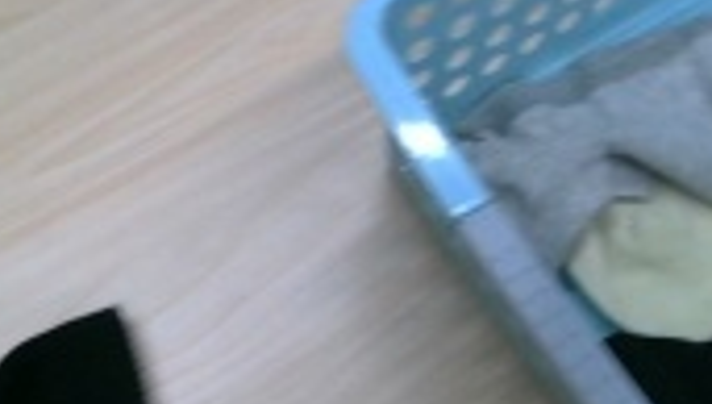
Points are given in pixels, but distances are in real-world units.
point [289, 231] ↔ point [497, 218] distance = 10.7 centimeters
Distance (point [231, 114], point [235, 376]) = 9.4 centimeters
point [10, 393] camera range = 27.3 centimeters
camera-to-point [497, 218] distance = 21.1 centimeters
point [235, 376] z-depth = 28.2 centimeters
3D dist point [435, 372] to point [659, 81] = 12.6 centimeters
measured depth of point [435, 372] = 28.1 centimeters
